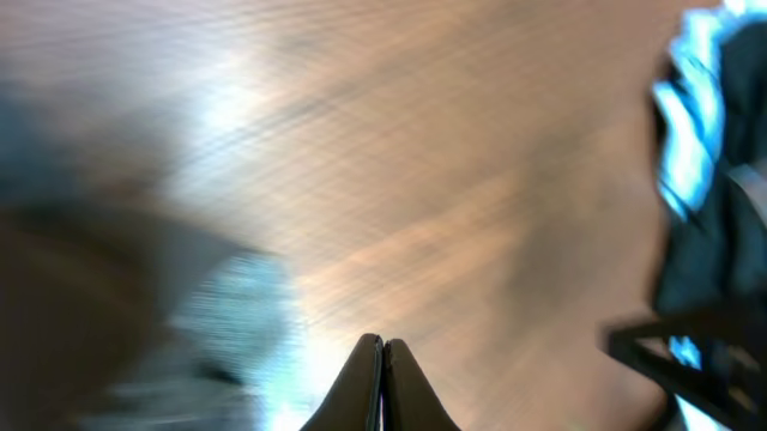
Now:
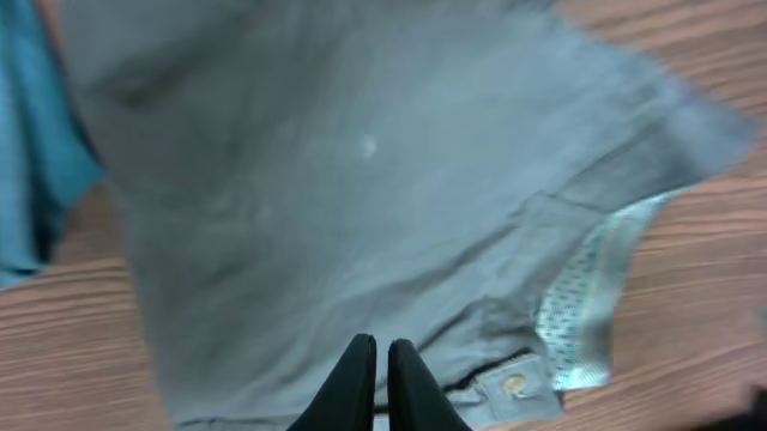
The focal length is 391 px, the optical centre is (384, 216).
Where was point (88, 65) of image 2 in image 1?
out of view
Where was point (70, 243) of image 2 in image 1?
out of view
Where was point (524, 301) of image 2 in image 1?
out of view
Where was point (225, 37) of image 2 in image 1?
out of view
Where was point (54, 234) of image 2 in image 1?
out of view
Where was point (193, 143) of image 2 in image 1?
out of view
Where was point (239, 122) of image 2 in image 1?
out of view
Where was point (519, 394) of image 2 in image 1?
out of view
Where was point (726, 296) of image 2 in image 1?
[498, 334]
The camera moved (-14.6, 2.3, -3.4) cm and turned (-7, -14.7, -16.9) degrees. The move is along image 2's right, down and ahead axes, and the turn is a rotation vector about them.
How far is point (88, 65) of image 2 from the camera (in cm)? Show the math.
Match in image 1: out of view, so can't triangulate
Depth by eye ≈ 17.9 cm
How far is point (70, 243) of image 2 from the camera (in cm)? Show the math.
Match in image 1: out of view, so can't triangulate
Depth by eye ≈ 20.5 cm
